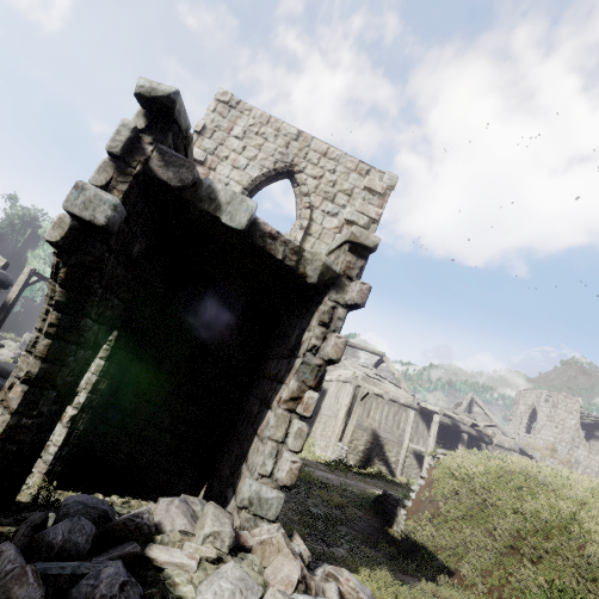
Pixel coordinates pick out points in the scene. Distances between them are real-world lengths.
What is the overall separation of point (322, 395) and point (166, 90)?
2576 centimetres

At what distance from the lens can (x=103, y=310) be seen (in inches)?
207

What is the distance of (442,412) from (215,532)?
23.9m

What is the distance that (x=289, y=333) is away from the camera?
7.17 meters

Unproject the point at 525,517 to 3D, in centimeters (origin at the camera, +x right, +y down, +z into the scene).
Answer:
(505, 486, 928)

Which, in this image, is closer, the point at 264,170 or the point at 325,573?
the point at 325,573

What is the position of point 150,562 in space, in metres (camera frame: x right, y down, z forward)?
(-1.26, 2.19, 3.23)

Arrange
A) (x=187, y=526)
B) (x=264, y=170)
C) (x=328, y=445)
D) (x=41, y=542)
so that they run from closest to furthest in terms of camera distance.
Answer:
1. (x=41, y=542)
2. (x=187, y=526)
3. (x=264, y=170)
4. (x=328, y=445)

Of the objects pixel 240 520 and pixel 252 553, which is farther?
pixel 240 520

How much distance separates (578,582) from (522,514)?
6.45 feet

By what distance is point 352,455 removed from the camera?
24513 mm

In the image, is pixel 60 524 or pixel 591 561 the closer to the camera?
pixel 60 524

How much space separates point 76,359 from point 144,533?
8.73 feet

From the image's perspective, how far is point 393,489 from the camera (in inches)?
810

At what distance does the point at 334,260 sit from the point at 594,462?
40.6m

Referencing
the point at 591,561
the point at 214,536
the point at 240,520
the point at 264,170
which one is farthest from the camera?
the point at 264,170

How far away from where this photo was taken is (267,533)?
13.6 feet

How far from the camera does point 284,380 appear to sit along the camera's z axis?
5.74m

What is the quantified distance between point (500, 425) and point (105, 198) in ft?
112

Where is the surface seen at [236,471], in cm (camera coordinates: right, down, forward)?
(-100, 266, 605)

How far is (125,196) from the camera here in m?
4.19

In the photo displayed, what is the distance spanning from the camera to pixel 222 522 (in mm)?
3964

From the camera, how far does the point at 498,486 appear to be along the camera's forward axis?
34.4 ft
